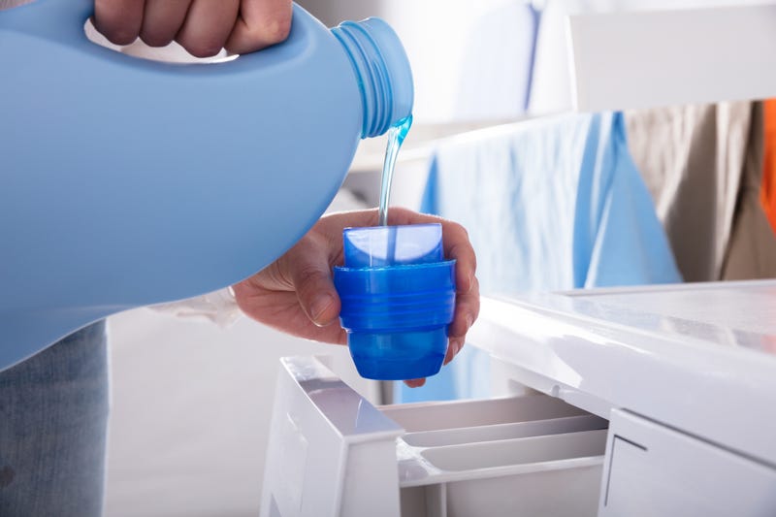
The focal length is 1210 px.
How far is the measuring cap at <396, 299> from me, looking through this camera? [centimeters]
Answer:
The camera is 59.6cm from the measuring cap at <396, 299>.
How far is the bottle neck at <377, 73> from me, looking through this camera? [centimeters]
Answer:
The camera is 59.2cm from the bottle neck at <377, 73>.
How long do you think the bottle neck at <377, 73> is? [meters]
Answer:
I make the bottle neck at <377, 73> about 0.053m.
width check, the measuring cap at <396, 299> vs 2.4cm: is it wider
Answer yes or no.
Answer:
Yes.
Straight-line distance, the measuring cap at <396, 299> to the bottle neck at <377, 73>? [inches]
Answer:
Around 4.4in.
